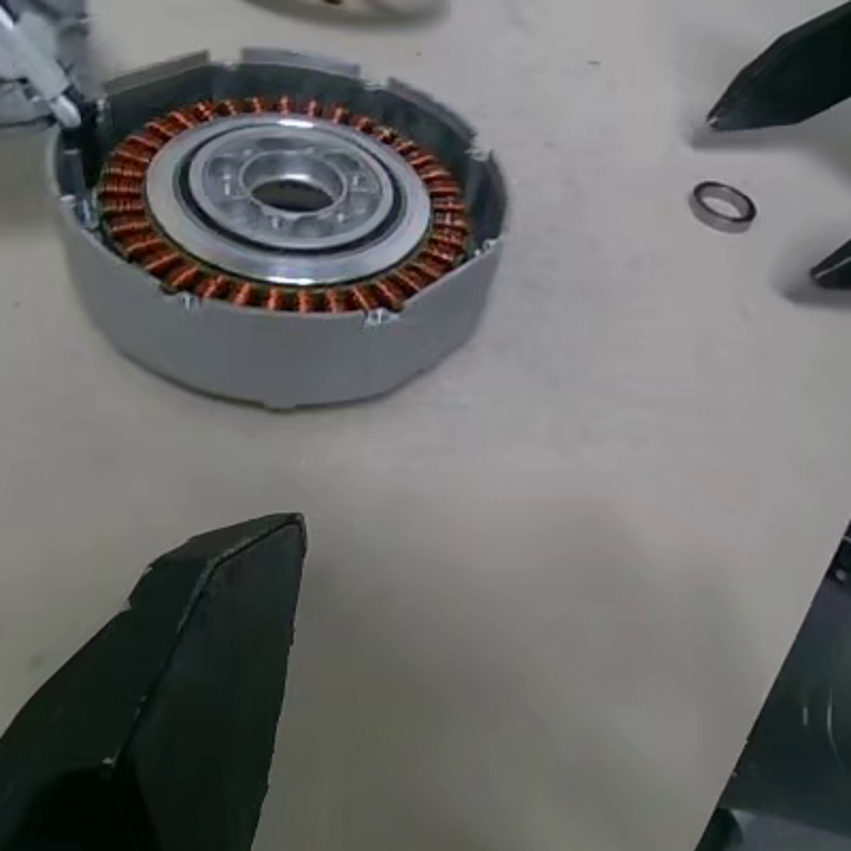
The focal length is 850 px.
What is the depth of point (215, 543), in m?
0.085
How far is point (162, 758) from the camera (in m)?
0.063
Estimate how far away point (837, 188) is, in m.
0.271
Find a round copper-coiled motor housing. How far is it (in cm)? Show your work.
Position in the image: (284, 220)
Endpoints: (55, 181), (492, 275)
Apparent span = √((492 - 55)² + (275 - 181)²) = 447 px
Actual span ≈ 8.5 cm
Distance = focal length · actual span / apparent span = 850 · 8.5 / 447 = 16.2 cm
